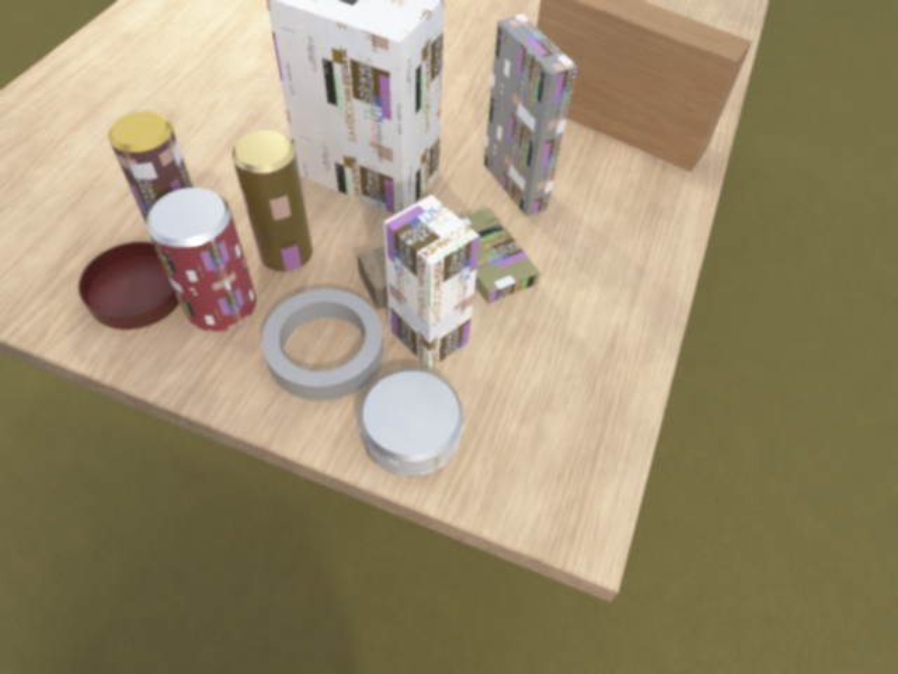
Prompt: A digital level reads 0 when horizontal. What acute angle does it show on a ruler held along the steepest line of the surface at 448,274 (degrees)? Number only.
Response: 90

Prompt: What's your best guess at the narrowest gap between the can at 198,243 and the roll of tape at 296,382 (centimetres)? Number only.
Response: 2.7

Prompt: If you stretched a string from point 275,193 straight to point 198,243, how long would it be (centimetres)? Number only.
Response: 8.7

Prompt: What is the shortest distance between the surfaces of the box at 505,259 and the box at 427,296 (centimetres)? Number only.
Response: 4.4

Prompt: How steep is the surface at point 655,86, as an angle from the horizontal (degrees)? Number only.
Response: 90

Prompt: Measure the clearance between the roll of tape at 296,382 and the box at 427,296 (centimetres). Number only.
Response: 1.0

